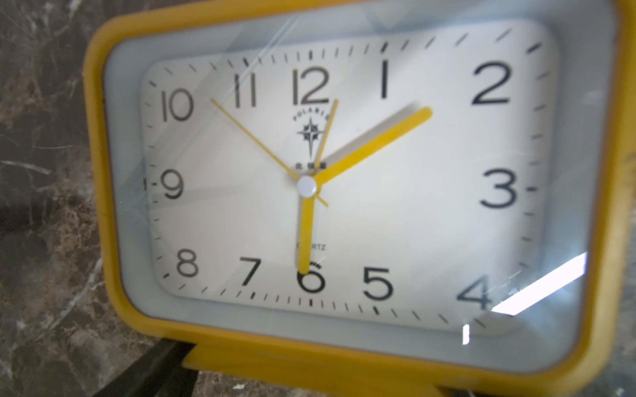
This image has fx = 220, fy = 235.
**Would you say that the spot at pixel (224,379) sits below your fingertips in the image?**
yes

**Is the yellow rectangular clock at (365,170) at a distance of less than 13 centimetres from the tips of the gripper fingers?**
yes

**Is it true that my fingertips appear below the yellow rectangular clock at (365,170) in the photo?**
yes

